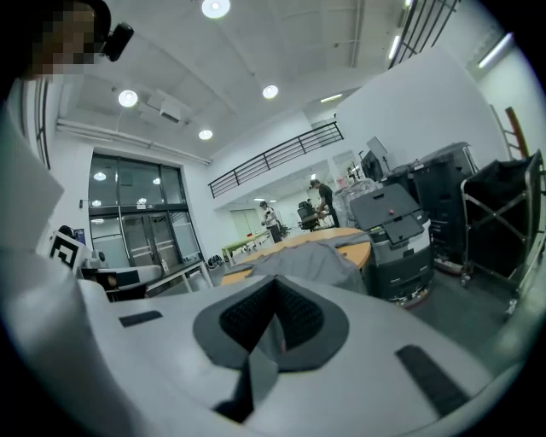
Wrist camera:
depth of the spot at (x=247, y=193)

Looks like 5.201 m.

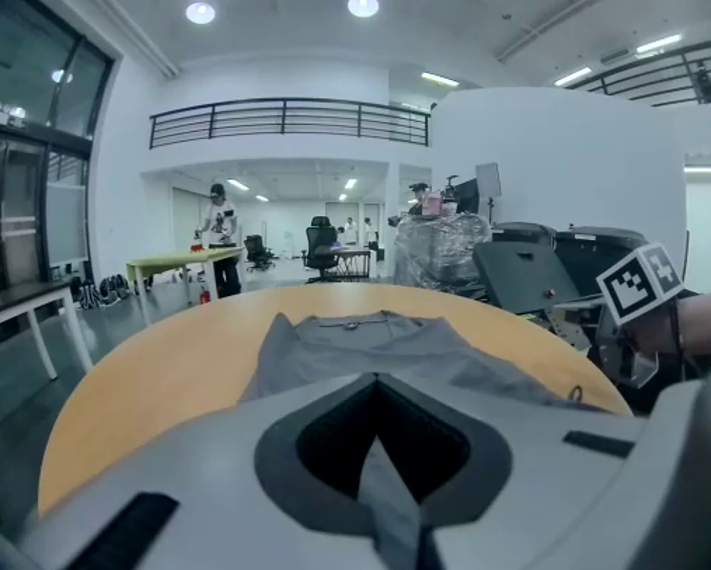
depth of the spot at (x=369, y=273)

Looks like 4.506 m.

